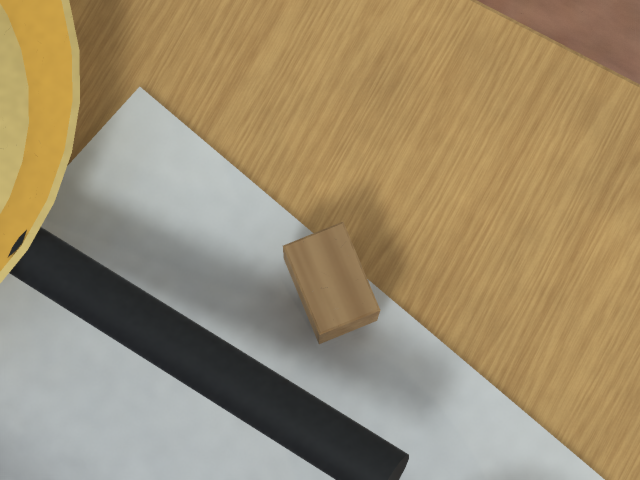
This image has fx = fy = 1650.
Depth to the block located at (331, 282), please. (in cm) No need to be exact. Just the number.
64
What depth would a depth sensor at the camera report for point (483, 74) (cm)? No need to be exact. Just the number.
69
Could you tell me how far apart the block located at (331, 282) and point (232, 119) really are (cm)? No need to be exact. Just the number.
9
How far does the camera sit from point (371, 274) (cm)? No need to be exact. Just the number.
68
